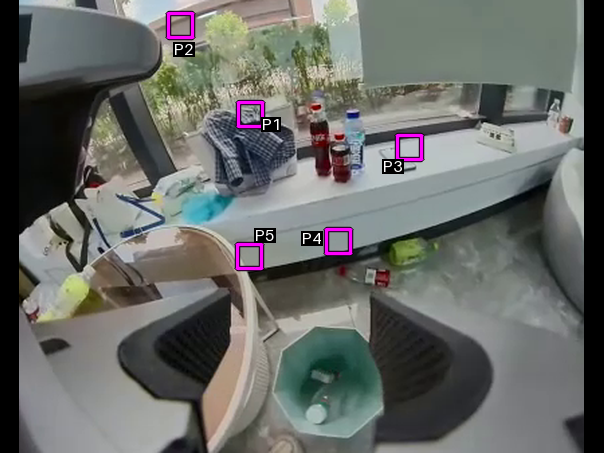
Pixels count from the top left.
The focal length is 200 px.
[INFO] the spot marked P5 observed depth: 69.0 centimeters
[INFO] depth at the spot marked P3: 71.4 centimeters
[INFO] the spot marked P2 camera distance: 41.3 centimeters
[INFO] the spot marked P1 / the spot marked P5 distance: 46.2 centimeters
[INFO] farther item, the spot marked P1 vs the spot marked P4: the spot marked P4
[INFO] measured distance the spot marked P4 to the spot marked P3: 47.5 centimeters
